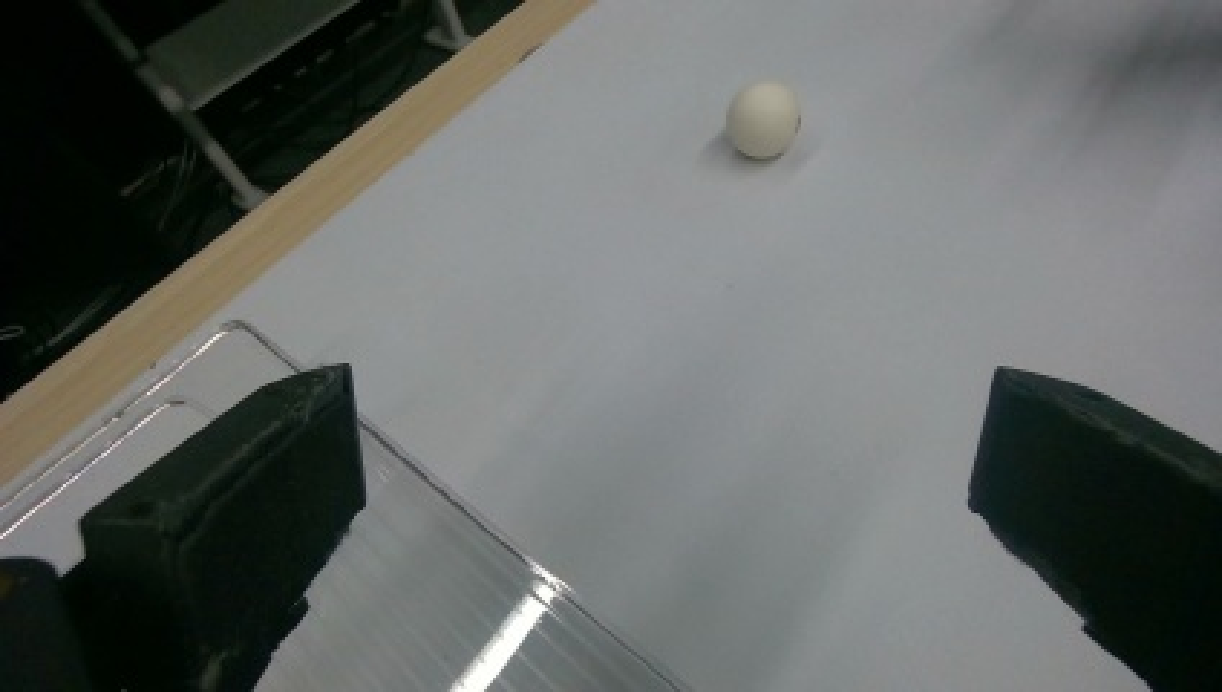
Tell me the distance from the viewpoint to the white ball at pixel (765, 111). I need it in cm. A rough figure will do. 33
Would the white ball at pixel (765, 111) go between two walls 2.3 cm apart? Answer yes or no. no
